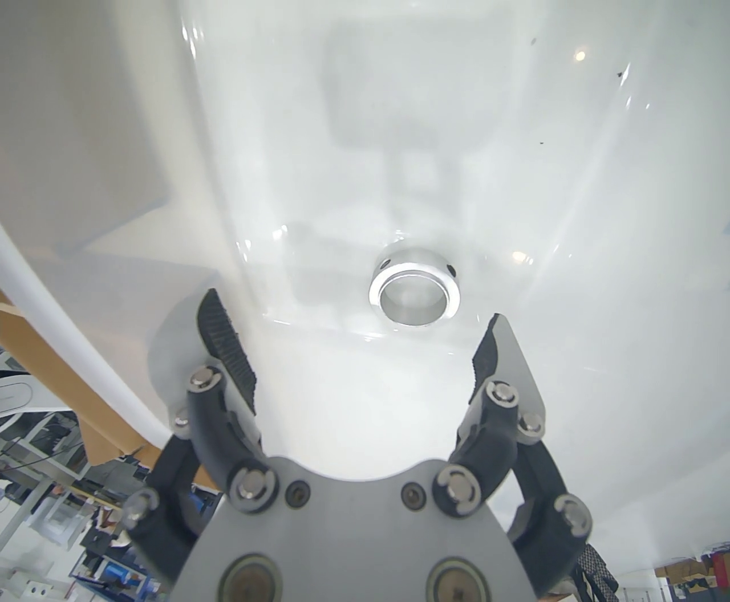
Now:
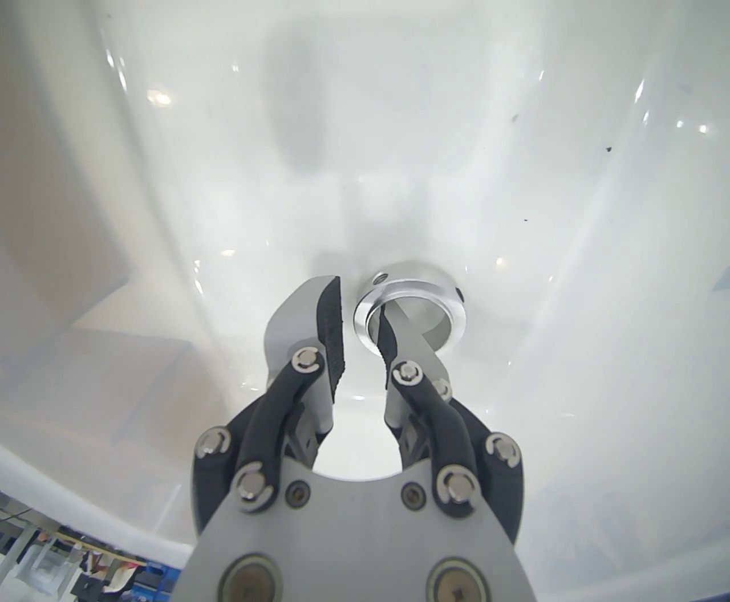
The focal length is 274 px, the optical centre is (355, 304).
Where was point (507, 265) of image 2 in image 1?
[520, 194]
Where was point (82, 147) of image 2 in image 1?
[138, 68]
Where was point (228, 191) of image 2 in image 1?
[267, 111]
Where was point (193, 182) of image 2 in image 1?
[235, 102]
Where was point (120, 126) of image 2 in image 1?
[174, 47]
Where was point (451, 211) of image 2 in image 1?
[471, 135]
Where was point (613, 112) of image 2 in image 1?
[619, 44]
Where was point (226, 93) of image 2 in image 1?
[273, 15]
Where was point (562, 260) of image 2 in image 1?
[572, 190]
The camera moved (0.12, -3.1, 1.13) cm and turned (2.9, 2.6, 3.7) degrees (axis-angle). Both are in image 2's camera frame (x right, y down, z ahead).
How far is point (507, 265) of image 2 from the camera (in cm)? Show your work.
Match in image 1: (520, 194)
Lens distortion: small
Without the rotation = (520, 194) rotated by (-2.9, -2.6, -3.7) degrees = (494, 203)
Parallax in y = 203 − 265 = -62 px
Pixels from centre = 203 − 304 = -101 px
Depth = (focal length × move down − pixels from centre × move ahead) ÷ parallax = (274 × (-3.1) − (-101) × 1.13) ÷ (-62) = (-849.4 − (-114.13)) ÷ (-62) = -735.27 ÷ (-62) = 11.9 cm
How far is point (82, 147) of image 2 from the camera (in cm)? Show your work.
Match in image 1: (138, 68)
Lens distortion: too large to triangulate
Depth ≈ 10.3 cm
